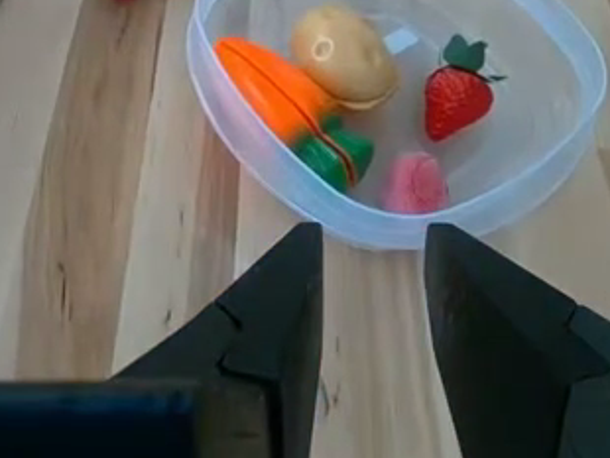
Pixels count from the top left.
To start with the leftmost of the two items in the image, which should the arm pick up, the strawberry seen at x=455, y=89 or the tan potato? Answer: The tan potato.
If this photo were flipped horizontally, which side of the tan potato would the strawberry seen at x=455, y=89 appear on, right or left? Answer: Left.
